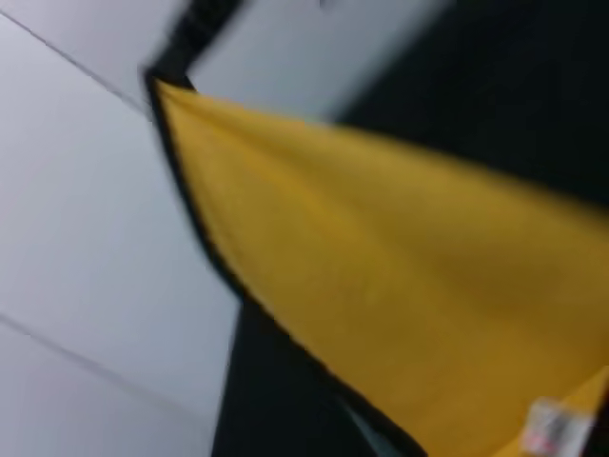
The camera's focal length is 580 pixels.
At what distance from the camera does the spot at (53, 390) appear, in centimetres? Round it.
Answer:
approximately 54 centimetres
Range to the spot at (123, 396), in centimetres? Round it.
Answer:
approximately 57 centimetres
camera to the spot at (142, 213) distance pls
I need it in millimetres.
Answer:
approximately 704 millimetres
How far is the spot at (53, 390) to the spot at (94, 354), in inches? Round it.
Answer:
approximately 2 inches
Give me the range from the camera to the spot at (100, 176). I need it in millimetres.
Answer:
approximately 695 millimetres
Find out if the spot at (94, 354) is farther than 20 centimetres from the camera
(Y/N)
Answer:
Y
